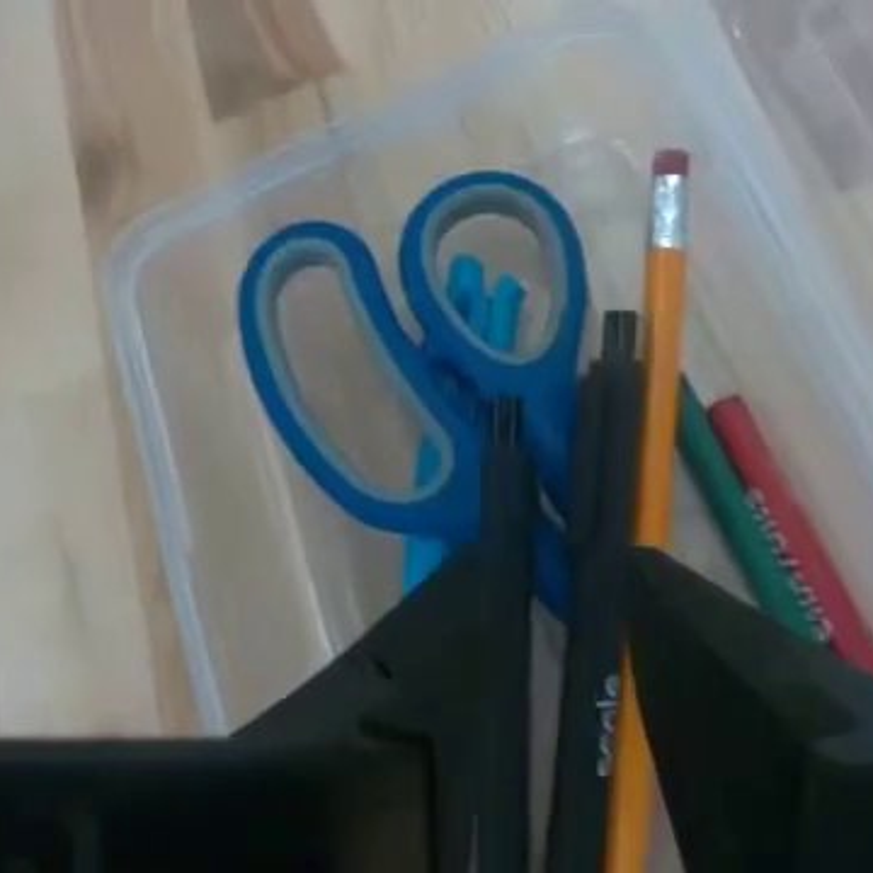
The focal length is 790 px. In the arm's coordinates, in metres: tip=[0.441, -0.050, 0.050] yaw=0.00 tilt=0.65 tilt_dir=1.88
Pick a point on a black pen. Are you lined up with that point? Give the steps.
Black pen: pixel (605, 486)
Going straight down, the gripper lands at: (586, 597)
Error right in the picture: about 0.004 m
Error up in the picture: about 0.020 m
Picture right, in the arm's axes = (cos(yaw), sin(yaw)) = (cos(0.00), sin(0.00)) = (1.000, 0.000)
Picture up, in the arm's axes = (-sin(yaw), cos(yaw)) = (0.000, 1.000)
Move = error right * picture right + error up * picture up = 0.004 * (1.000, 0.000) + 0.020 * (0.000, 1.000) = (0.004, 0.020) m
New position = tip + move = (0.441, -0.050) + (0.004, 0.020) = (0.445, -0.030) m
Distance to move = sqrt(0.004^2 + 0.020^2) = 0.02040 m
Lined up (within 0.02 m)? 0.02040 >= 0.02, so no
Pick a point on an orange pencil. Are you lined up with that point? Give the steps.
Orange pencil: pixel (658, 386)
Going straight down, the gripper lands at: (586, 597)
Error right in the picture: about 0.015 m
Error up in the picture: about 0.039 m
Picture right, in the arm's axes = (cos(yaw), sin(yaw)) = (cos(0.00), sin(0.00)) = (1.000, 0.000)
Picture up, in the arm's axes = (-sin(yaw), cos(yaw)) = (0.000, 1.000)
Move = error right * picture right + error up * picture up = 0.015 * (1.000, 0.000) + 0.039 * (0.000, 1.000) = (0.015, 0.039) m
New position = tip + move = (0.441, -0.050) + (0.015, 0.039) = (0.456, -0.011) m
Distance to move = sqrt(0.015^2 + 0.039^2) = 0.042 m
Lined up (within 0.02 m)? 0.042 >= 0.02, so no
